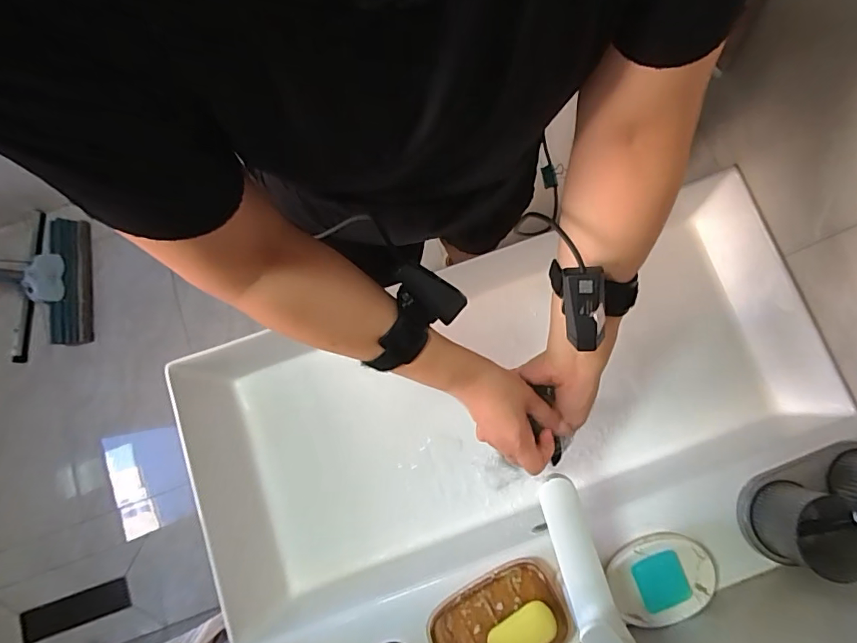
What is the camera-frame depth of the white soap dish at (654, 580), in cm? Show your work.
Opposite edges: (606, 578), (717, 578)
True span across the view ≈ 12.2 cm
Span in pixels = 717 - 606 = 111 px
Focal length ≈ 480 px
Depth = focal length * true span / span in pixels = 480 * 12.2 / 111 = 52.8 cm
